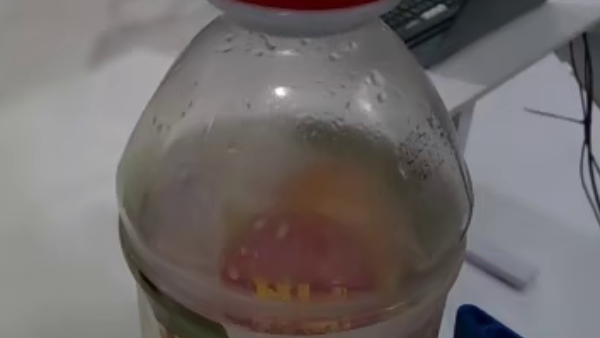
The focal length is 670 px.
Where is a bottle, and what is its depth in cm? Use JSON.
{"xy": [294, 225], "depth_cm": 10.3}
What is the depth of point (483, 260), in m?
1.457
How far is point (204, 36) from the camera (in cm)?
11.8
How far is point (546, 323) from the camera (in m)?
1.317
